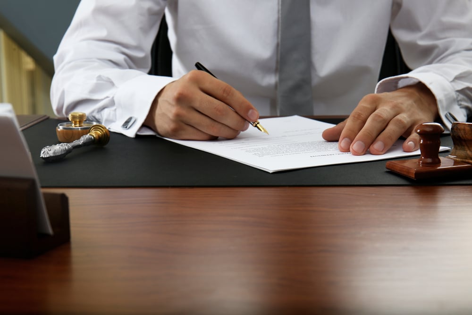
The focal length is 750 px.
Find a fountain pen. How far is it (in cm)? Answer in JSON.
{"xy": [251, 123], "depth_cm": 93.6}
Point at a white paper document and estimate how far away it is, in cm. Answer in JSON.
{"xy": [288, 146], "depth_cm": 86.6}
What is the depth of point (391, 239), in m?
0.613
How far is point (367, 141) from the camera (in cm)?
84.3
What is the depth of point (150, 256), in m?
0.586
